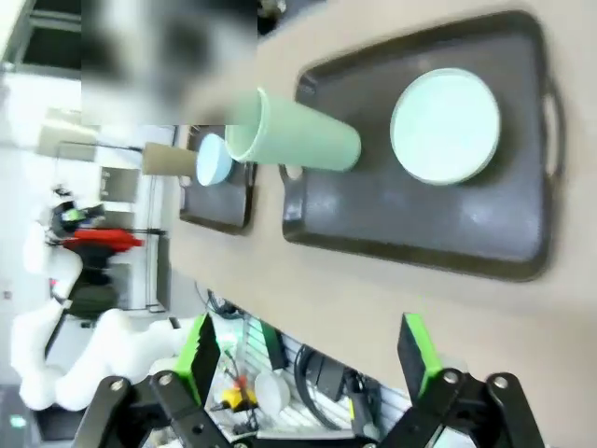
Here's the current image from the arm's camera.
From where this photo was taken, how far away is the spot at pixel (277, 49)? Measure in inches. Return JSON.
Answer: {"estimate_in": 24.8}
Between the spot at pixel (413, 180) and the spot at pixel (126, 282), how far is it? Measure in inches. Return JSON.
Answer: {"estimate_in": 172.0}
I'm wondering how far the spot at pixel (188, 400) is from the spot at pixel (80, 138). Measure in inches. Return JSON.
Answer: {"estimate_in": 171.7}
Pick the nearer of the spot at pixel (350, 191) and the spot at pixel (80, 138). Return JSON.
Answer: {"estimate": "spot at pixel (350, 191)"}
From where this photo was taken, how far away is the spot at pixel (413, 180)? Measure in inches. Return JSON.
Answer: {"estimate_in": 14.8}
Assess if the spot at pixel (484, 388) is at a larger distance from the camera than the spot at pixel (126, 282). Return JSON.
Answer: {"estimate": false}
